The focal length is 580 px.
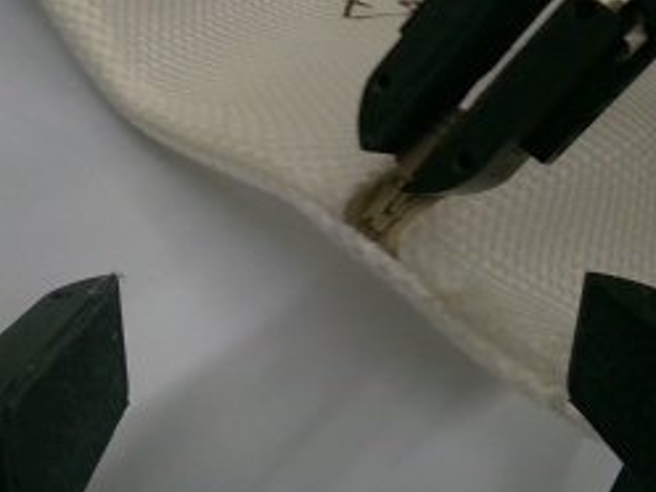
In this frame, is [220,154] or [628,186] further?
[628,186]

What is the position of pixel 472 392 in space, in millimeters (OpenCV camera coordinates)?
(40, 41, 160)

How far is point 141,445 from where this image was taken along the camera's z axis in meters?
0.122

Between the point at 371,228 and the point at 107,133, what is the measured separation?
0.090m

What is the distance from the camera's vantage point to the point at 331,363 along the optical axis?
150mm

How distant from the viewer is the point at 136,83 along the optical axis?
6.77 inches

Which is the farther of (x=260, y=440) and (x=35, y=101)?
(x=35, y=101)

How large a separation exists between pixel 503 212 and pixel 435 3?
85 mm

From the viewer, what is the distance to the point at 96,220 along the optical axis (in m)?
0.151

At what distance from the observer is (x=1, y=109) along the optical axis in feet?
0.531

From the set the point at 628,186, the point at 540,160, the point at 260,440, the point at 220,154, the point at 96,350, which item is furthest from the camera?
the point at 628,186

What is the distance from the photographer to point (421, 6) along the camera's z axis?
11.0 centimetres

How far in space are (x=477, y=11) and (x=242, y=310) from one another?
0.089 metres

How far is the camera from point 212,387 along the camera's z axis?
0.444 feet

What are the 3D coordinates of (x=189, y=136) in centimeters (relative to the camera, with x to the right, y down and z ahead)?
(-4.1, -3.2, 16.7)

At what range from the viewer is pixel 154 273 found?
0.485ft

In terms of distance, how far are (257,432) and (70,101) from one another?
0.115 meters

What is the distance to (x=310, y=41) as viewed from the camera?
0.223 metres

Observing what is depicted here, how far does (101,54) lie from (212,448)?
12.0 cm

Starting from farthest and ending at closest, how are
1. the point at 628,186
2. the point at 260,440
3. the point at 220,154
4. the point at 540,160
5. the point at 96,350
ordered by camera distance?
1. the point at 628,186
2. the point at 220,154
3. the point at 260,440
4. the point at 540,160
5. the point at 96,350

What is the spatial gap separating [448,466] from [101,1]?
6.56 inches

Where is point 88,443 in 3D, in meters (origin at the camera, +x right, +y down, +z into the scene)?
(-0.034, 0.028, 0.078)

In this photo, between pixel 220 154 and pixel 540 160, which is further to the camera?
pixel 220 154
